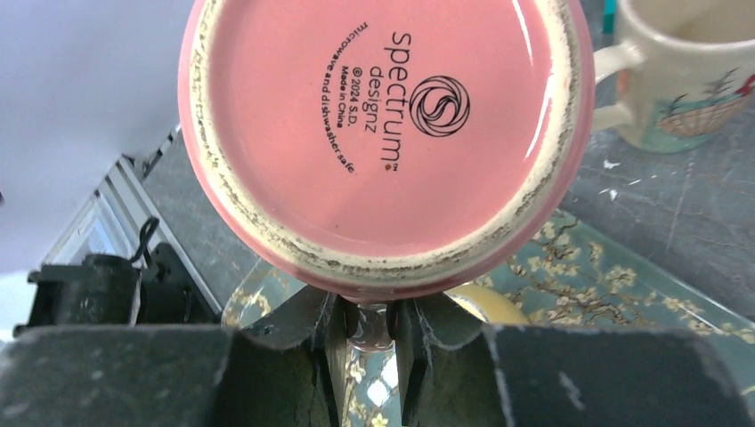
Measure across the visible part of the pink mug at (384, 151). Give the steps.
Real size ≈ 7.5 cm
Endpoints: (189, 151), (582, 151)
Apparent size = 582 - 189 = 393 px
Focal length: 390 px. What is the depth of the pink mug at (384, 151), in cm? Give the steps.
Distance = focal length · real size / apparent size = 390 · 7.5 / 393 = 7.4 cm
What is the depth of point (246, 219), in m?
0.074
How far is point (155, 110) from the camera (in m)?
0.607
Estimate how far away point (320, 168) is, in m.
0.075
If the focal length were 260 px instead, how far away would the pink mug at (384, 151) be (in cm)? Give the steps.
Distance = focal length · real size / apparent size = 260 · 7.5 / 393 = 5.0 cm
